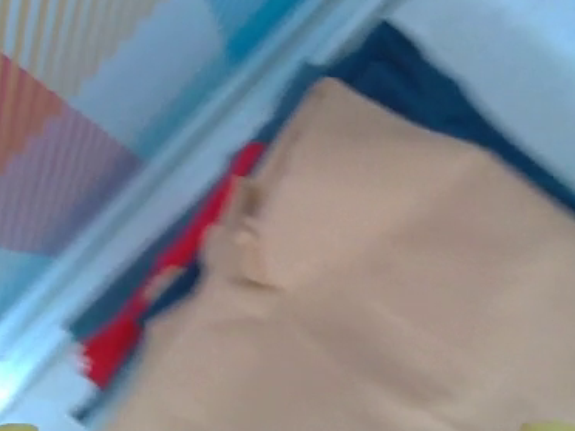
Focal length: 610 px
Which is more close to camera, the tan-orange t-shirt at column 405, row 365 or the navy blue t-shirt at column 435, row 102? The tan-orange t-shirt is closest.
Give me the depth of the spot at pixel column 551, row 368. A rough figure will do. I'd estimate 224 millimeters.
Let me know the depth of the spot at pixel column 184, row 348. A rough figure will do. Looks like 226 millimeters.
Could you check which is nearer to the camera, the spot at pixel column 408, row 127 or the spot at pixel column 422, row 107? The spot at pixel column 408, row 127, it seems.
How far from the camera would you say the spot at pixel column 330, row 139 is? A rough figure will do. That's 227 millimeters.
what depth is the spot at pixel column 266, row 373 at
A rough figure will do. Maybe 225 millimeters.
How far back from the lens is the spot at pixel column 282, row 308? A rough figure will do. 226 millimeters from the camera.
